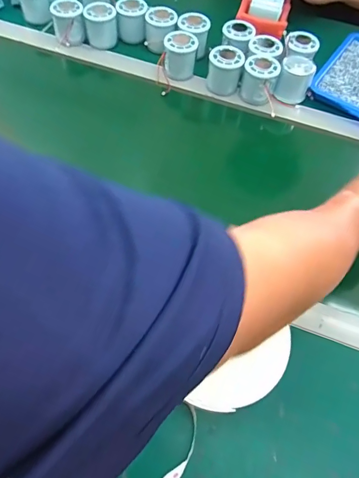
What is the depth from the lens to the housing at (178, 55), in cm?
64.8
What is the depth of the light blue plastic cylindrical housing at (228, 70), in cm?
63.9
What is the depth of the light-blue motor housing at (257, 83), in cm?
63.0
